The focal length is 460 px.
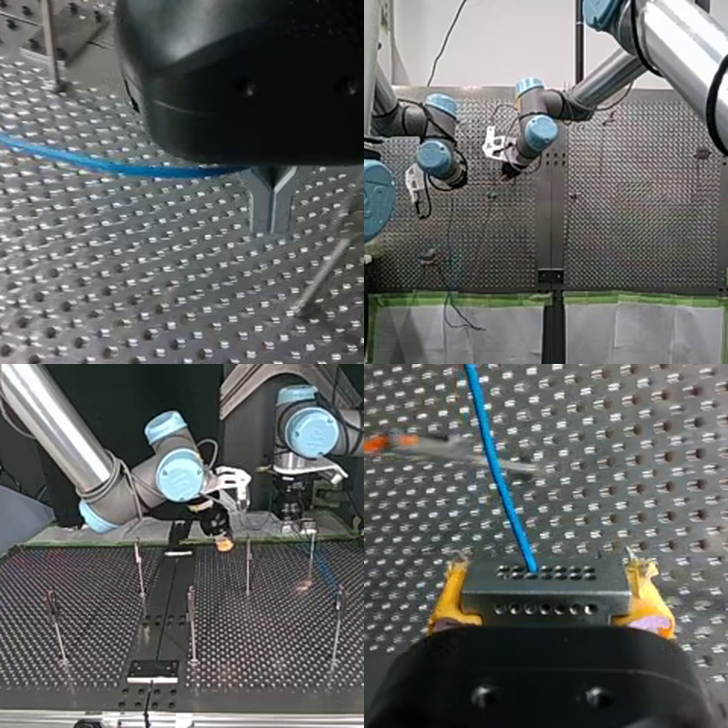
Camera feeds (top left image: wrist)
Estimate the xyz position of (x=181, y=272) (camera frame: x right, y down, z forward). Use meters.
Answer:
(-0.001, 0.069, 0.353)

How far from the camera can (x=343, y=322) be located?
1.108ft

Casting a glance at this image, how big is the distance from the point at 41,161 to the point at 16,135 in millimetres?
38

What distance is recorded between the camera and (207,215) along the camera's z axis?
38.9 cm

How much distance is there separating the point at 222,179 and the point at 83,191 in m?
0.120

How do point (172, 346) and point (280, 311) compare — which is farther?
point (280, 311)

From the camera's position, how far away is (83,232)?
1.213ft

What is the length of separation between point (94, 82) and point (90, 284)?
22.4cm

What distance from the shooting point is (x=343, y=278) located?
36.3 cm

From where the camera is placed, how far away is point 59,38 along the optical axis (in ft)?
1.687

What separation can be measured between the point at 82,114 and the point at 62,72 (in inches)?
2.53

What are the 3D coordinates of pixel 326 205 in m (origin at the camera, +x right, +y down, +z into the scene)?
(0.133, 0.022, 0.412)

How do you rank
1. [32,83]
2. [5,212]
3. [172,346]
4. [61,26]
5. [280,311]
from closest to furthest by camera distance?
[172,346] → [280,311] → [5,212] → [32,83] → [61,26]

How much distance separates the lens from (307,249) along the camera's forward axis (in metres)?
0.377

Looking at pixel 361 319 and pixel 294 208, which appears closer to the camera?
pixel 361 319

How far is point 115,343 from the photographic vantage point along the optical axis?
314 mm

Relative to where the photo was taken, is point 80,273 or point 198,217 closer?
point 80,273

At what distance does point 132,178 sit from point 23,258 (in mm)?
109

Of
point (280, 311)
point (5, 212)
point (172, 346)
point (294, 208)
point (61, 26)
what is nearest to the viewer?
point (172, 346)

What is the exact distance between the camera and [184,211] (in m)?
0.389

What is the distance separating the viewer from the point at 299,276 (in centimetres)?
35.9

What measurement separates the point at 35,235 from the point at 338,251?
0.737ft

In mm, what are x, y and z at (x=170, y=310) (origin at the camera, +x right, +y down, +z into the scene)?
(-8, 93, 333)
